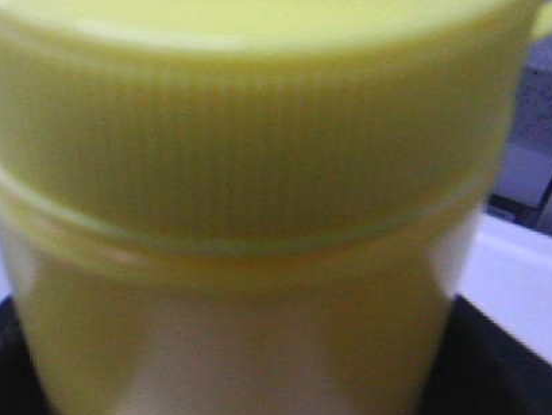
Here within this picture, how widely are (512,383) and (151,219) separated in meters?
0.049

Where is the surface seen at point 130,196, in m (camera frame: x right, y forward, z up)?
(-0.012, 0.056, 0.001)

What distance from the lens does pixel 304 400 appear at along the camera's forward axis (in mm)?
74

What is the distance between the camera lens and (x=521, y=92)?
1.049ft

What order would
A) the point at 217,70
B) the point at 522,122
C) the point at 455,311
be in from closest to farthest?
the point at 217,70 → the point at 455,311 → the point at 522,122

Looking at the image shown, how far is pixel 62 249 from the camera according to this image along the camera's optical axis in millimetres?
63

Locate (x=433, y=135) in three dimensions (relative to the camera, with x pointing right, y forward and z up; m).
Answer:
(0.015, 0.065, 0.007)

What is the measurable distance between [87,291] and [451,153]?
4.0cm

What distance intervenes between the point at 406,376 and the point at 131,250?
0.043 m

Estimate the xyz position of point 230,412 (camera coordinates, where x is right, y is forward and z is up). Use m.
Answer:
(-0.005, 0.073, -0.022)

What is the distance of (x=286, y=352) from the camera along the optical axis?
68 mm

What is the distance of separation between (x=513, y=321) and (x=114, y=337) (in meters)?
0.287

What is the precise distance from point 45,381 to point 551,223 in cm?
34.3

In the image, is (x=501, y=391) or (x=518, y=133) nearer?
(x=501, y=391)

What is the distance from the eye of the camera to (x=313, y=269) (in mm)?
63

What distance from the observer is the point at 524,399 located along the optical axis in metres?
0.079

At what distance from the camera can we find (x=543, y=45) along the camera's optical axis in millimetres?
329

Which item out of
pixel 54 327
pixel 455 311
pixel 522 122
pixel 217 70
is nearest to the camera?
pixel 217 70

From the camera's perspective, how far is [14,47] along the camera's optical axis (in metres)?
0.050

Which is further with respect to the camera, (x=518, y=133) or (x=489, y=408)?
(x=518, y=133)

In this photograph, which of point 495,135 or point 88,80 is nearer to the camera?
point 88,80

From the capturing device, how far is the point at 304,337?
6.8cm

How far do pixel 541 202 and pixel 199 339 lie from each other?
1.122 ft
